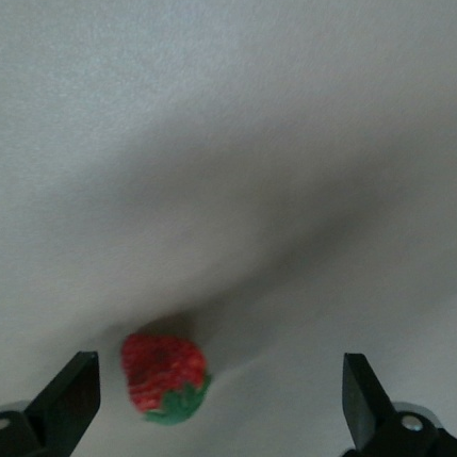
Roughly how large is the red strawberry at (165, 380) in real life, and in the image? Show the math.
Real span: about 3.2 cm
Endpoints: (165, 336), (165, 424)
Apparent span = 424 - 336 = 88 px
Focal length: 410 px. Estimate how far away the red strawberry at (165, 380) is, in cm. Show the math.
Depth = focal length * real span / apparent span = 410 * 3.2 / 88 = 14.9 cm
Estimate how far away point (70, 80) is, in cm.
15.1
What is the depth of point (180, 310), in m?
0.172
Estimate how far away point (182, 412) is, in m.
0.153
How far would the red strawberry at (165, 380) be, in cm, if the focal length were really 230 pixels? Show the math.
Depth = focal length * real span / apparent span = 230 * 3.2 / 88 = 8.4 cm
